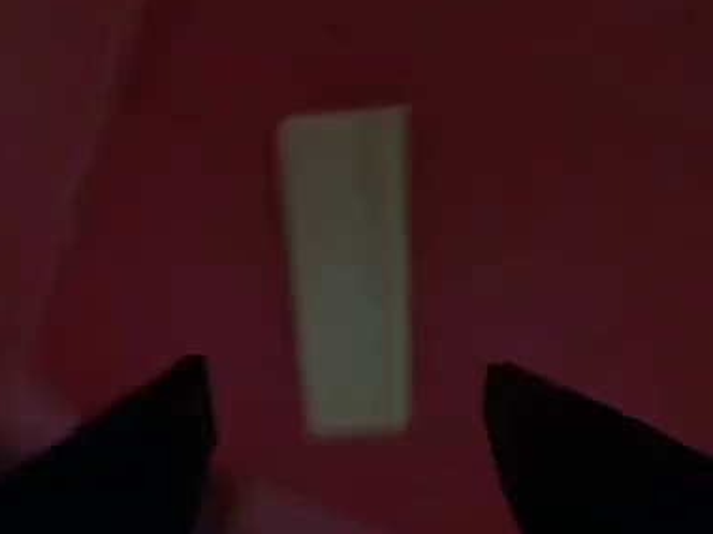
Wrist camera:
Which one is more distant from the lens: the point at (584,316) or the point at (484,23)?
The point at (584,316)
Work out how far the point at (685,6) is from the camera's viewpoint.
0.131 meters
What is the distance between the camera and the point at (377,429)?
0.171 meters
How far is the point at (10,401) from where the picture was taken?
0.166 meters
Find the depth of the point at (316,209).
0.147 meters
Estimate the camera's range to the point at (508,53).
0.134 meters
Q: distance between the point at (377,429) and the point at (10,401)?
0.106 meters
